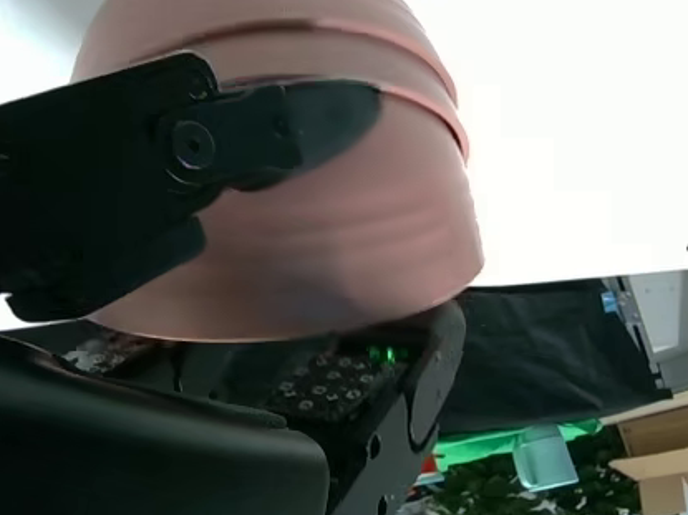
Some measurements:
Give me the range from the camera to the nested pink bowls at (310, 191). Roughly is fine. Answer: ~5 inches
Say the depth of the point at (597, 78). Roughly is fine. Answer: ~13 inches
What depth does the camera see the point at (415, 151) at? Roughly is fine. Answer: ~5 inches
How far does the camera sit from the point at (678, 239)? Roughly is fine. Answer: ~23 inches
